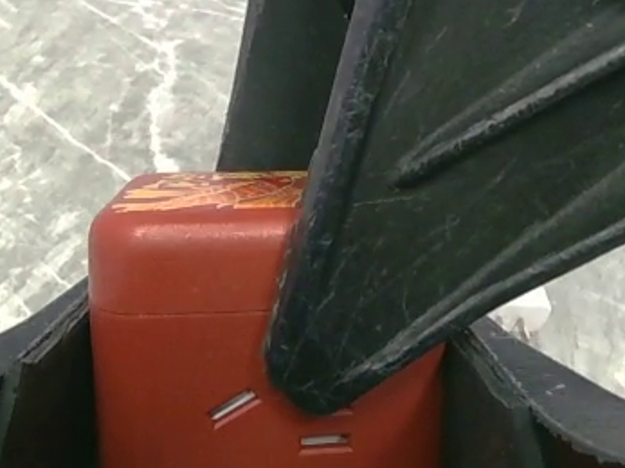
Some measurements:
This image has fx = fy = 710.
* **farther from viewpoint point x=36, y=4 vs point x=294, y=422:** point x=36, y=4
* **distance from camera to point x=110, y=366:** 106 mm
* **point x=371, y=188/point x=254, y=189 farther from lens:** point x=254, y=189
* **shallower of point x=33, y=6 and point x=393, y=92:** point x=393, y=92
